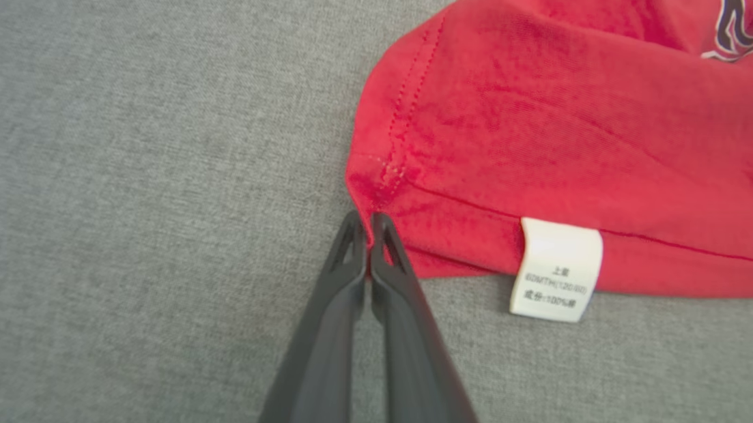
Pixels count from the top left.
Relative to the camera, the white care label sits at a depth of 9.9 centimeters.
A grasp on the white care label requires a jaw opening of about 2.4 centimeters.
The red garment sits 10.3 centimeters from the camera.
